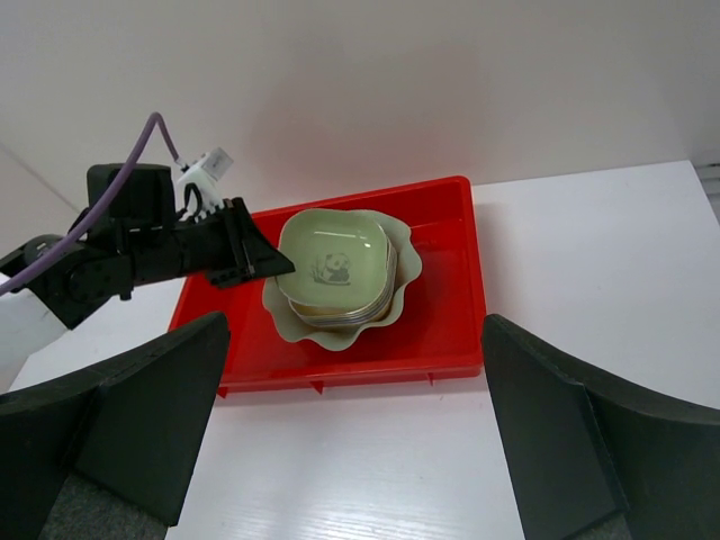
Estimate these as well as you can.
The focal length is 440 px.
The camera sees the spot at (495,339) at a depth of 133 millimeters.
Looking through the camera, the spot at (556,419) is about 90 millimeters away.
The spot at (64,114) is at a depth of 688 millimeters.
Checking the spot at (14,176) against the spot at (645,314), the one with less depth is the spot at (645,314).
